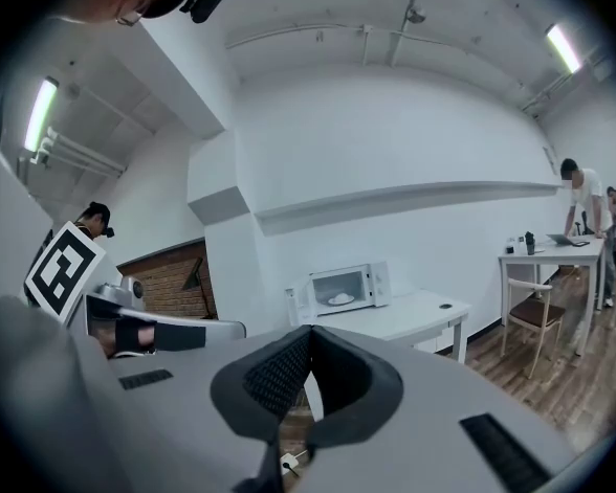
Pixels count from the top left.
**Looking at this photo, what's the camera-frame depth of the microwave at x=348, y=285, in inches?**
41.5 inches.

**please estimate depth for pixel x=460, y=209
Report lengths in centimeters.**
102.8 centimeters.

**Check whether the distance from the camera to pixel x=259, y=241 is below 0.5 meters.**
No.

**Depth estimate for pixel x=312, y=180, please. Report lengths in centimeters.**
102.1 centimeters.

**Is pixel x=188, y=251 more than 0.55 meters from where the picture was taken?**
Yes.

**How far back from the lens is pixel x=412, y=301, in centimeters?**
75.3 centimeters.

